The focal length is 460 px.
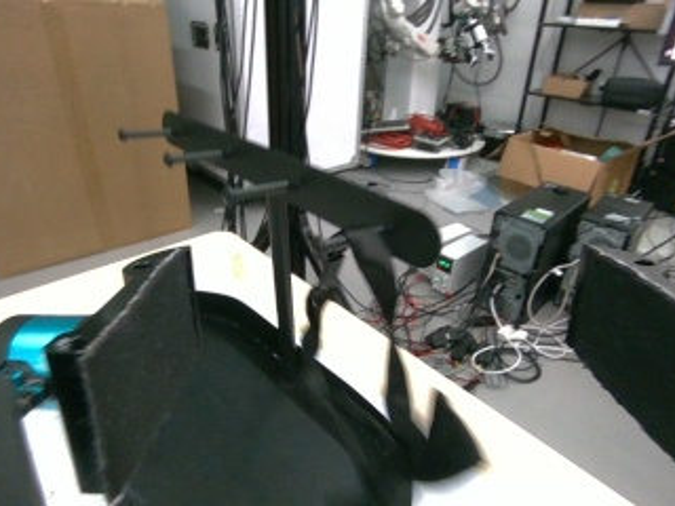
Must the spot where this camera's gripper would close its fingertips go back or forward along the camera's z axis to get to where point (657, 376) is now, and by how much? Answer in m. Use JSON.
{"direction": "back", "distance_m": 0.034}

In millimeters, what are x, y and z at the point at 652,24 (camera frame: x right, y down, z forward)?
(1588, -1153, 2298)

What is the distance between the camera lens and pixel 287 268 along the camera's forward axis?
12.13 inches

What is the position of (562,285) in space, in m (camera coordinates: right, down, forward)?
(0.768, 0.112, 1.566)

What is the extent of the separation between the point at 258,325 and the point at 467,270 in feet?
4.390

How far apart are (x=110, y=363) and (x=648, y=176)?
9.212 feet

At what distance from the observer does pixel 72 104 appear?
5.156ft

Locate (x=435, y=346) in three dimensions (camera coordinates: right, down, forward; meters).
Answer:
(0.295, 0.283, 1.385)

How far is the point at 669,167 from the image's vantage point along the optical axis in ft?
7.375

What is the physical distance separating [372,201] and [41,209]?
1.814 m

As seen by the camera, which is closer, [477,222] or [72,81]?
[72,81]

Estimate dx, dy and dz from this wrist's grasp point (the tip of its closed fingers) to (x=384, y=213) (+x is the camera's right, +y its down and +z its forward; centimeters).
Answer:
(1.1, -2.2, 7.6)

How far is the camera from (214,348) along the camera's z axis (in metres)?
0.386

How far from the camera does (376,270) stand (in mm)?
187

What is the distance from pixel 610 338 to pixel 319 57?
87.73 inches

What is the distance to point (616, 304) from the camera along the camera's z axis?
0.086 meters

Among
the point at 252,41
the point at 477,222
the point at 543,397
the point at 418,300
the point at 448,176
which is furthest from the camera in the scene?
the point at 448,176

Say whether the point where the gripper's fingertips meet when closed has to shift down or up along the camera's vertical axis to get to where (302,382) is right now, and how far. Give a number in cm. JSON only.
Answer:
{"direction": "down", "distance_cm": 9.1}

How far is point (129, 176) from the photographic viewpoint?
70.70 inches

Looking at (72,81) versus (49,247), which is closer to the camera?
(72,81)

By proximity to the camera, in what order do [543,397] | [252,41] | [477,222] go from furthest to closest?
[477,222]
[252,41]
[543,397]

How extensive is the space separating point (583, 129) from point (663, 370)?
10.631 feet

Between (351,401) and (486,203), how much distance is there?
2.312m

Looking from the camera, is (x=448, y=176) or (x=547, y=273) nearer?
(x=547, y=273)

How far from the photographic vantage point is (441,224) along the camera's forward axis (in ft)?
7.209

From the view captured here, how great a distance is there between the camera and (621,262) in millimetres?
85

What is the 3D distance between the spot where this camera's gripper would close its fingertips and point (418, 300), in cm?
149.7
